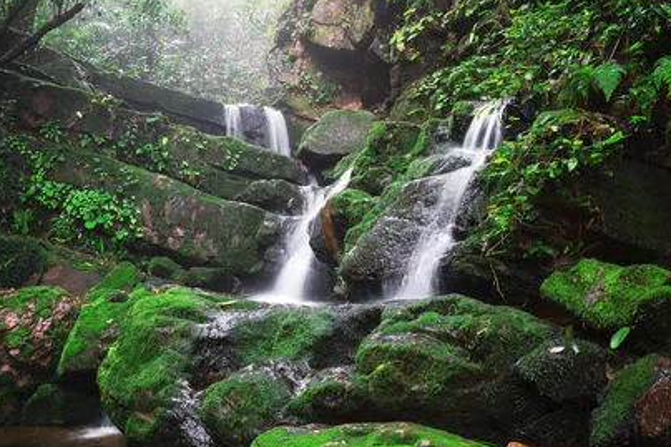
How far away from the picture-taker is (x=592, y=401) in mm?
3926

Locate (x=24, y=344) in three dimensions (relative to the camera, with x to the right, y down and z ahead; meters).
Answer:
(-4.08, 1.60, 7.29)

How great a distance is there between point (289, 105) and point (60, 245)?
28.2ft

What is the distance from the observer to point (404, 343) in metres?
4.24

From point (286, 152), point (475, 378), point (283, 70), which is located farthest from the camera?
point (283, 70)

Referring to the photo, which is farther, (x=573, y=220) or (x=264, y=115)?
(x=264, y=115)

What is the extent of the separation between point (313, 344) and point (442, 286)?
5.99 feet

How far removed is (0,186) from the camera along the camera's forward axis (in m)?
10.7

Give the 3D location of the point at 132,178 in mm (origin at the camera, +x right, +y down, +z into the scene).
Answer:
(-4067, -877, 11303)

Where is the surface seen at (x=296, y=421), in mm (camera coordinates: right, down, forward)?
(-288, 1473, 4006)

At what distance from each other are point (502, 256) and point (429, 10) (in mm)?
7952

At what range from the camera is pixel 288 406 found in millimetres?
4113

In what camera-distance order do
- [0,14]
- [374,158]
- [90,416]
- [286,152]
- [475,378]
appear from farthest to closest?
[286,152]
[0,14]
[374,158]
[90,416]
[475,378]

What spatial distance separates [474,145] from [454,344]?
14.5 ft

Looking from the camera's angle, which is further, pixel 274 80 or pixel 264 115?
pixel 274 80

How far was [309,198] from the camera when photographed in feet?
39.5

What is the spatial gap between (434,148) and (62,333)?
601 cm

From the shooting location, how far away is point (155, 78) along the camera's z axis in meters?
21.5

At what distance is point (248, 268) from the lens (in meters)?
10.6

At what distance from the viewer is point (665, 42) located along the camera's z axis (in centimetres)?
551

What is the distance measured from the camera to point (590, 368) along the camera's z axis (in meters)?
4.04

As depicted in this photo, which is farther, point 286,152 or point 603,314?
point 286,152

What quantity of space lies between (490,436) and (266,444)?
5.85 ft
